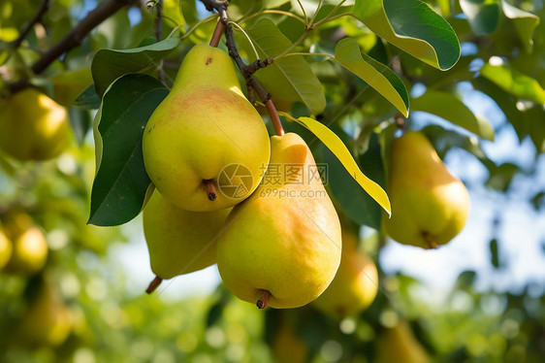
Query: Check the length of the brown stem at (x=253, y=80). Use inches.
Result: 2.9 inches
Query: Any idea how wide the pear at (x=281, y=234) is in inches?
Result: 2.5 inches
Query: how long the green leaf at (x=123, y=149) in real life
Use inches.
Result: 3.5 inches
Query: Please, the length of the pear at (x=281, y=234) in inches?
Result: 3.7 inches
Query: What would a ruler say the yellow leaf at (x=346, y=160) is, lengthwise in inches?
Result: 3.3 inches
